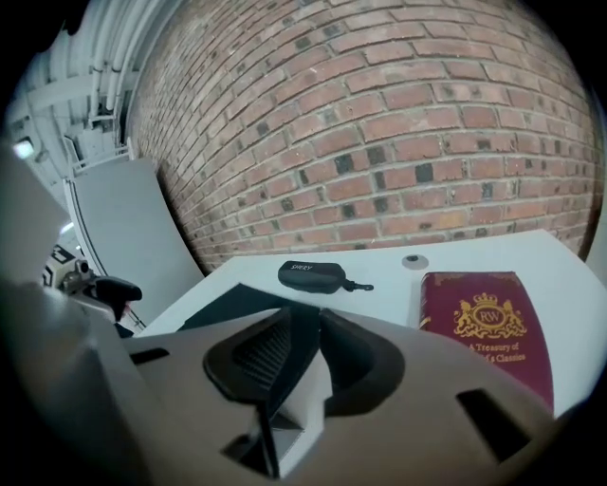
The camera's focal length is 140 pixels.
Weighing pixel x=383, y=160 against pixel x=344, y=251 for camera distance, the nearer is pixel x=383, y=160.
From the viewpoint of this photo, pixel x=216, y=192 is 525 millimeters away.
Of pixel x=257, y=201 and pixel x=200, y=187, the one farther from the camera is pixel x=200, y=187.
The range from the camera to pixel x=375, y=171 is 298 millimeters.
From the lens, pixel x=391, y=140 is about 252 millimeters away.
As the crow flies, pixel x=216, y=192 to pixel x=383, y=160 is 602 millimeters.
